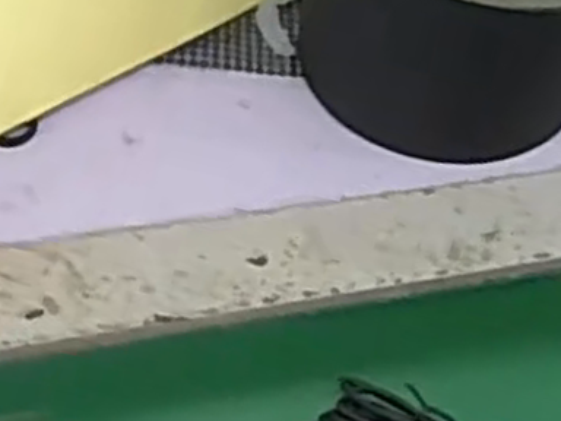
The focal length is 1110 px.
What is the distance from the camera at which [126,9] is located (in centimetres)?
54.2

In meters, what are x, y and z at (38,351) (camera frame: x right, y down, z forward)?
(-0.096, 0.056, 0.452)

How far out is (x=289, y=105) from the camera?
1.819 ft

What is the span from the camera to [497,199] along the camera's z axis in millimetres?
527

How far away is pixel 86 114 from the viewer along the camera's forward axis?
528mm

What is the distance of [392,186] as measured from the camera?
528 millimetres

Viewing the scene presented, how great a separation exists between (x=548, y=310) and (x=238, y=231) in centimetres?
14.0

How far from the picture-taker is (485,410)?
0.448 meters

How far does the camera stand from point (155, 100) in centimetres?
54.1

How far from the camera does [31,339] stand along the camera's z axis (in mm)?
452

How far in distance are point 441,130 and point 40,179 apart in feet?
0.619

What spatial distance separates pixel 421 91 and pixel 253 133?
8.4 centimetres

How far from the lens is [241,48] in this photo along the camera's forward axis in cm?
57.0

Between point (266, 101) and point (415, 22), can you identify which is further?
point (266, 101)

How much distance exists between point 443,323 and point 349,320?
40mm

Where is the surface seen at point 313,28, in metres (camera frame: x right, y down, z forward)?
(0.016, -0.091, 0.552)

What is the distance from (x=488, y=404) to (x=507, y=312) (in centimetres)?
4.9

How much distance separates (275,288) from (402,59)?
0.123m

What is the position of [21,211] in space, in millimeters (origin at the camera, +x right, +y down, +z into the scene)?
(-113, 0, 490)
